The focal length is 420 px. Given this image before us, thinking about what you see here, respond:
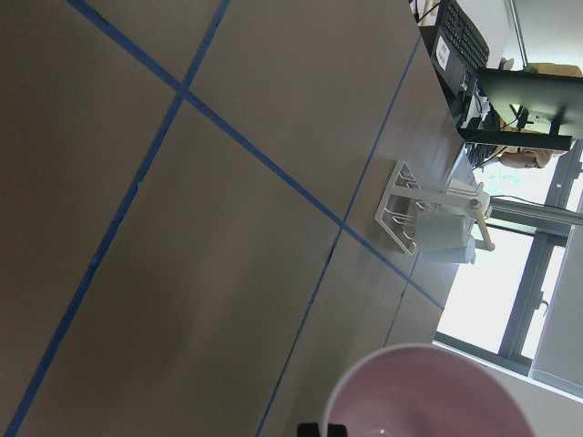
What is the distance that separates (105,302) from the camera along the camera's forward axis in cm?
41.2

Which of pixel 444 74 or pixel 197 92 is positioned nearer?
pixel 197 92

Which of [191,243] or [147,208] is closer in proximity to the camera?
[147,208]

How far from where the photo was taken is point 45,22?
0.318 metres

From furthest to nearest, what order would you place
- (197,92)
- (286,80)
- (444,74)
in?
1. (444,74)
2. (286,80)
3. (197,92)

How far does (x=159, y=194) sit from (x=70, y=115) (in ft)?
0.373

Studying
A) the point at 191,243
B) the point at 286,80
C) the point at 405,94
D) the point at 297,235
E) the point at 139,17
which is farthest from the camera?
the point at 405,94

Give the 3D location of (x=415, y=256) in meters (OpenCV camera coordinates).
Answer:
(0.309, 0.088, 1.057)

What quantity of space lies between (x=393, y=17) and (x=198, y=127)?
44.6cm

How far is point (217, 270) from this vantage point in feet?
1.712

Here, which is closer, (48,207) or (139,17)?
(48,207)

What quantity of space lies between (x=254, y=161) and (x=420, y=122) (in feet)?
1.641

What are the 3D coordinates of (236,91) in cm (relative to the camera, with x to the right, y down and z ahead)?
(-6.3, -14.7, 48.0)

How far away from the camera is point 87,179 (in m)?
0.371

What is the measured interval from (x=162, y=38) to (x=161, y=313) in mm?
284

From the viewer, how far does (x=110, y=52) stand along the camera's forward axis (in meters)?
0.362

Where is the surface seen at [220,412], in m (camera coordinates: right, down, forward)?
(-0.099, 0.268, 0.590)

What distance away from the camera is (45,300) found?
36.6 cm

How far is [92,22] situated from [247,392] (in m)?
0.516

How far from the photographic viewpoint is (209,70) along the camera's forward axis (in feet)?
1.463

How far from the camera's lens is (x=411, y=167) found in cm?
91.6

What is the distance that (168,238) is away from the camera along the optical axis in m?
0.454

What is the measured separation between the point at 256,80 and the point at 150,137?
15.6 cm
